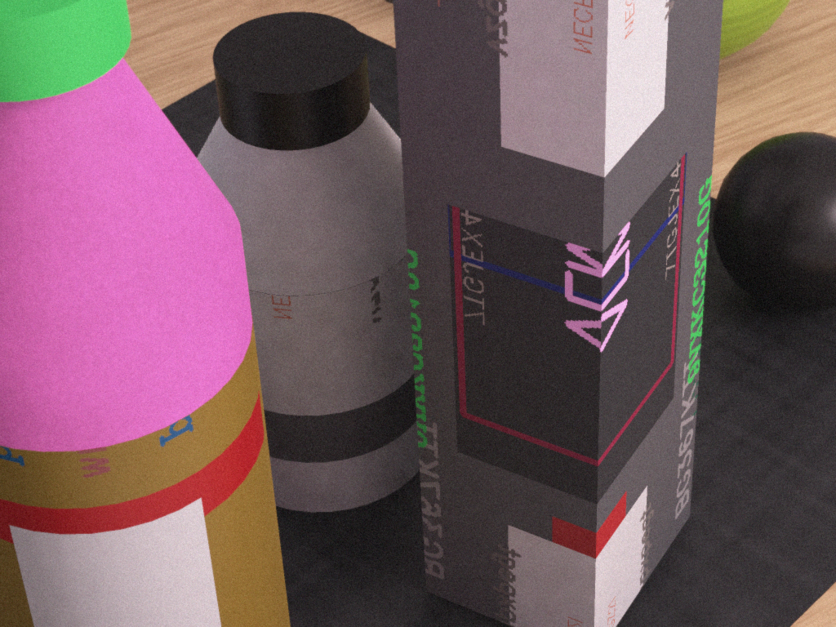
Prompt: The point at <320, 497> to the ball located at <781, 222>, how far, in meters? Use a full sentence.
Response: Between the point at <320, 497> and the ball located at <781, 222>, the distance is 0.122 m.

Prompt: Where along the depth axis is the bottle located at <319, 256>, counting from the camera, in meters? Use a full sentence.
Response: The bottle located at <319, 256> sits 0.388 m from the camera.

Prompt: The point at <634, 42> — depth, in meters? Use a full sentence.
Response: The distance between the lens and the point at <634, 42> is 0.314 m.

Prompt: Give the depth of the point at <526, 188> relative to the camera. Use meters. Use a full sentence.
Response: The range from the camera to the point at <526, 188> is 0.331 m.

